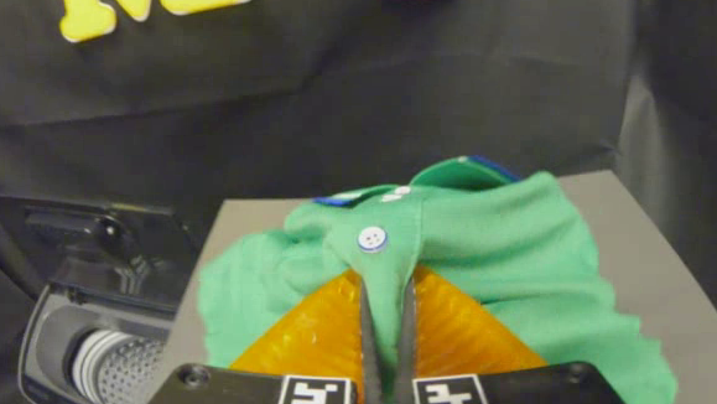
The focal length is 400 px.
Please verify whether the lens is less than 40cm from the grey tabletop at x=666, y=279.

Yes

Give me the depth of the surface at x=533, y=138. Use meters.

0.647m

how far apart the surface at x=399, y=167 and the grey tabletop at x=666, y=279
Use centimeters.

56.3cm

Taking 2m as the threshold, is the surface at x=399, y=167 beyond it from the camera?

No

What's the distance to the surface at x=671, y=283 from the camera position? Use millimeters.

213mm

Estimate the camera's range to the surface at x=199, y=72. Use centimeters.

57.6cm

